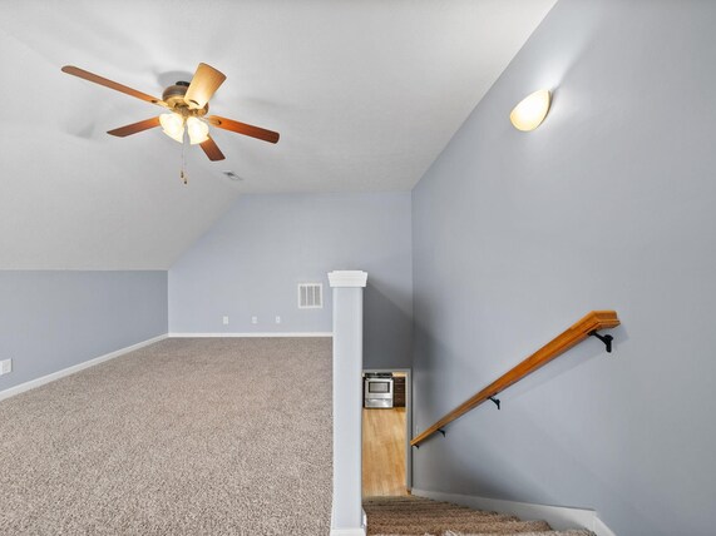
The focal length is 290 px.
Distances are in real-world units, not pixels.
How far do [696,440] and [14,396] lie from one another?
160 inches

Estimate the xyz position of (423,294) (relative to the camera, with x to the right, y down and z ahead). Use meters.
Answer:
(0.82, 0.35, 3.76)

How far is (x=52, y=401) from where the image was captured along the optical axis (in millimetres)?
2229

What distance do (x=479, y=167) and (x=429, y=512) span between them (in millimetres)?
2553

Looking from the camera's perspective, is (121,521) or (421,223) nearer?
(121,521)

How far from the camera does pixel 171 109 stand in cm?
171

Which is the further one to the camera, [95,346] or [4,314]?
[95,346]

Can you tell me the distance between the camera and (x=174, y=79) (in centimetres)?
176

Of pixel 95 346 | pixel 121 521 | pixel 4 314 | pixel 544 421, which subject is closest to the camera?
pixel 121 521

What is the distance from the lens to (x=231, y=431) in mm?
1830

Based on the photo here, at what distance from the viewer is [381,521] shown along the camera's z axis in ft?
5.47

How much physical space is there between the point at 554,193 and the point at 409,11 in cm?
110

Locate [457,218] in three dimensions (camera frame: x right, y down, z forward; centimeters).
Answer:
(87, -44, 261)

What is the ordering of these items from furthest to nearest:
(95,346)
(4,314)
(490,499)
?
(95,346) > (4,314) > (490,499)

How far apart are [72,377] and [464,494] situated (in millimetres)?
3679

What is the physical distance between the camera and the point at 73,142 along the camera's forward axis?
195 cm

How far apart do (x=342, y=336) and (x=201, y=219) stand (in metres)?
3.72

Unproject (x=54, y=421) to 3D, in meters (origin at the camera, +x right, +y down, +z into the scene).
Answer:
(-2.10, 1.06, 1.94)

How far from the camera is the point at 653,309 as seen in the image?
0.95m

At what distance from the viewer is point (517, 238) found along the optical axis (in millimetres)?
1698

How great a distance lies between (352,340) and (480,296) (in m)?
1.41

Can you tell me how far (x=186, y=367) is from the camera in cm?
304

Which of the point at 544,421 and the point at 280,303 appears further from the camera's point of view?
the point at 280,303
